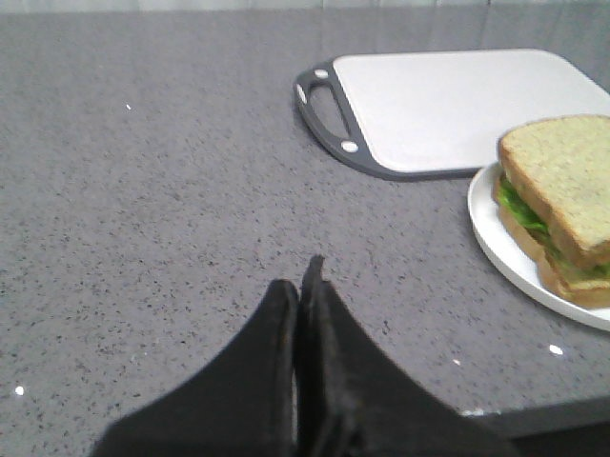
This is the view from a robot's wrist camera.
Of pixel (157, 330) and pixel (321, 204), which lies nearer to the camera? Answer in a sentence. Pixel (157, 330) is in front.
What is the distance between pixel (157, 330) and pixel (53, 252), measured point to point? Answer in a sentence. My estimate is 0.11m.
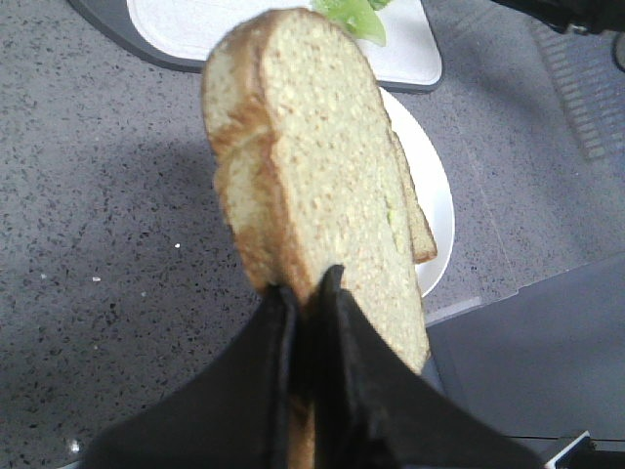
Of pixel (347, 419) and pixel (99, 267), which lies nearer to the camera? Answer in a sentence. Pixel (347, 419) is in front.
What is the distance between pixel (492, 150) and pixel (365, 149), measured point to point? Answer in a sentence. My estimate is 0.37m.
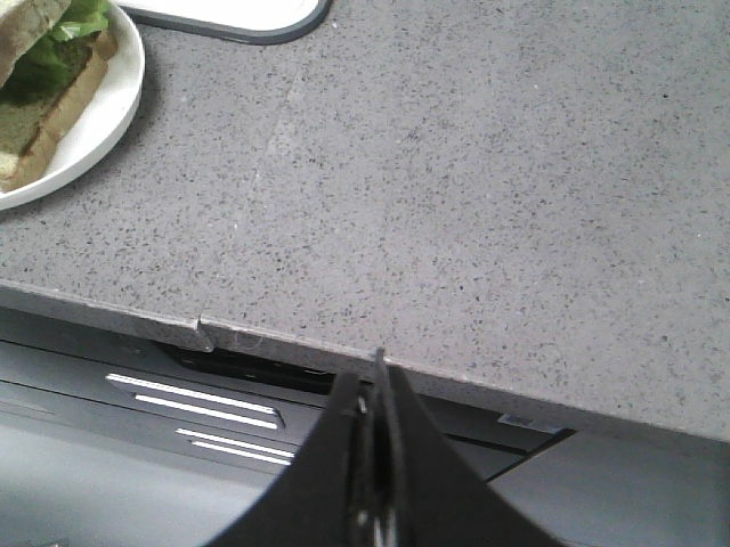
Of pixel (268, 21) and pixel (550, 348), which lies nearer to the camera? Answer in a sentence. Pixel (550, 348) is in front.
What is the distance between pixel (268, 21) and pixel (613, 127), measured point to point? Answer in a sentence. My estimate is 0.23m.
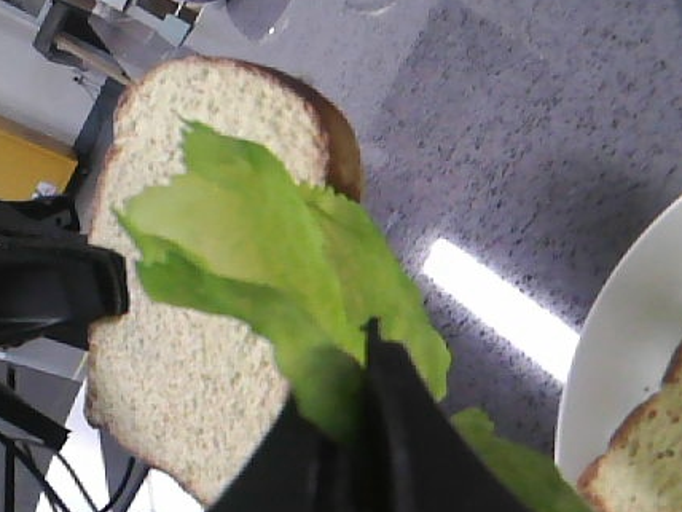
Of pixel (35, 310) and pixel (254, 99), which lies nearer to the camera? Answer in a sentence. Pixel (254, 99) is in front.
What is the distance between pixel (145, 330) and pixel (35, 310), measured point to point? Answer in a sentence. My estimate is 0.05m.
